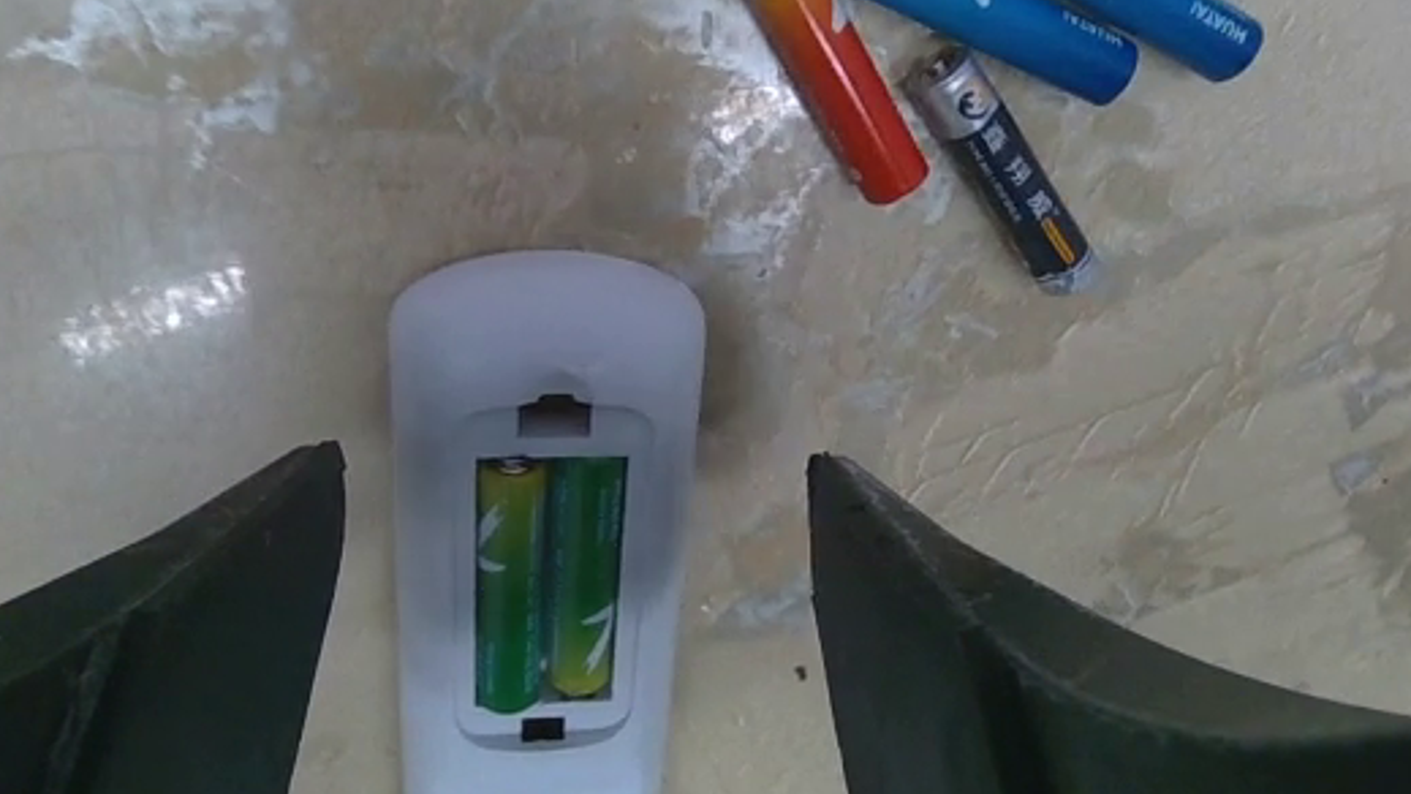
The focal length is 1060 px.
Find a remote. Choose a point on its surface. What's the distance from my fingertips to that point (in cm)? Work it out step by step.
Where the fingertips would meet: pixel (573, 466), depth: about 14.8 cm
Remote: pixel (539, 365), depth: about 14.5 cm
Forward = object depth - fingertip depth = 14.5 - 14.8 = -0.3 cm
Right of the fingertips: about -0.4 cm
Down from the fingertips: about -1.4 cm
Total distance = sqrt(forward^2 + right^2 + down^2) = sqrt((-0.3)^2 + (-0.4)^2 + (-1.4)^2) = 1.5 cm
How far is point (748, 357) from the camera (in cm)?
16.9
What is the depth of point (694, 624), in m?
0.189
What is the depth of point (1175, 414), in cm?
18.5
